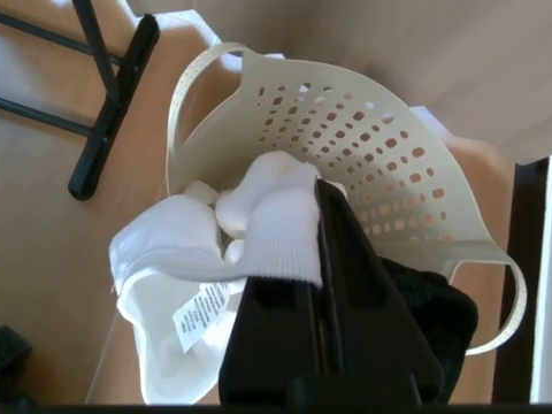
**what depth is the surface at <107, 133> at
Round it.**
That's 27 inches.

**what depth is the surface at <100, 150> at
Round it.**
That's 27 inches.

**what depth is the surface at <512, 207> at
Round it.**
That's 37 inches.

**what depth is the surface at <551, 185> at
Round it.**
That's 36 inches.

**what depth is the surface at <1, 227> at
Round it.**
That's 26 inches.

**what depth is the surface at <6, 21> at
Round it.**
That's 28 inches.

